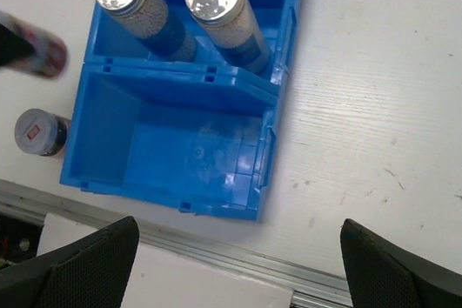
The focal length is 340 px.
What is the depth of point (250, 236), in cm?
46.4
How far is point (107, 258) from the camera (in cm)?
11.9
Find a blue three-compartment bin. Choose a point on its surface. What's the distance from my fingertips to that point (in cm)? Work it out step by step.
Where the fingertips would meet: pixel (238, 226), depth ~ 14.9 cm
Blue three-compartment bin: pixel (177, 135), depth ~ 49.7 cm
Ahead = object depth - fingertip depth = 49.7 - 14.9 = 34.8 cm
Right of the fingertips ~ -10.2 cm
Down from the fingertips ~ -9.5 cm
Total distance = sqrt(ahead**2 + right**2 + down**2) = sqrt(34.8**2 + (-10.2)**2 + (-9.5)**2) = 37.5 cm
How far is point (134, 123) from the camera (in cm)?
51.0
